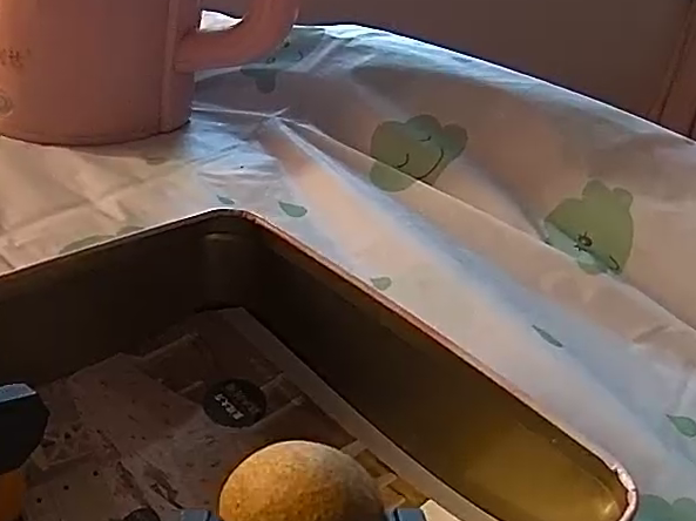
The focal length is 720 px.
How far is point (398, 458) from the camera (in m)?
0.205
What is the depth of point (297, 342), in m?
0.227
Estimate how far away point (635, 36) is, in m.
1.779
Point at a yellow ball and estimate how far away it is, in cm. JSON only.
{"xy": [302, 511], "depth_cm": 10.9}
